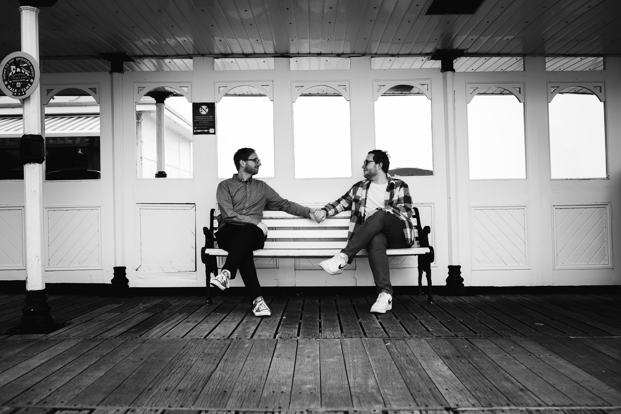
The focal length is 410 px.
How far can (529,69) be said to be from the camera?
4891 mm

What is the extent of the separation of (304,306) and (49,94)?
3916 mm

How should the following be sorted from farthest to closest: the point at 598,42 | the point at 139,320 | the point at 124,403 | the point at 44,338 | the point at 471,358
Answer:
the point at 598,42
the point at 139,320
the point at 44,338
the point at 471,358
the point at 124,403

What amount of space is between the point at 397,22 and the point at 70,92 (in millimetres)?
3909

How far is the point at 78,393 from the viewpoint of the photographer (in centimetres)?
201

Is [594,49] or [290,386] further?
[594,49]

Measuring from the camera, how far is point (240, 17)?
3.90 metres

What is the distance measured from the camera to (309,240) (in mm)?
4684

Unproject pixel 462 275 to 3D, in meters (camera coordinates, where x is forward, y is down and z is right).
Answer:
(4.77, 0.79, 1.76)

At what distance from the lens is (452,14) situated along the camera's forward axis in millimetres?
3881

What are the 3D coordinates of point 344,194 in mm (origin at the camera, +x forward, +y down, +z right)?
(4770, -147, 386)

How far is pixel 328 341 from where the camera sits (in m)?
2.84

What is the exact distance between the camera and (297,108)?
490 cm

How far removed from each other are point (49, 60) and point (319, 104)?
126 inches

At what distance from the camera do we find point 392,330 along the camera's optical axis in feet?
10.2

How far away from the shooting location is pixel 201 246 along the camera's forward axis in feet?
15.7

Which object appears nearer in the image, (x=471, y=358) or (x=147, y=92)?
(x=471, y=358)

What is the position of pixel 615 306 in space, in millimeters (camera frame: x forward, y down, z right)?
(3959, 952, 2922)

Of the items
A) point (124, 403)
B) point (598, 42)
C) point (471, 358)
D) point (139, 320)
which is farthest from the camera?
point (598, 42)

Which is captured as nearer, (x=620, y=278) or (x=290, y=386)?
(x=290, y=386)

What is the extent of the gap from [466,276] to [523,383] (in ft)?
9.09

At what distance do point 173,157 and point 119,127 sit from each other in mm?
710

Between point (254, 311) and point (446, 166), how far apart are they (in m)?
2.76
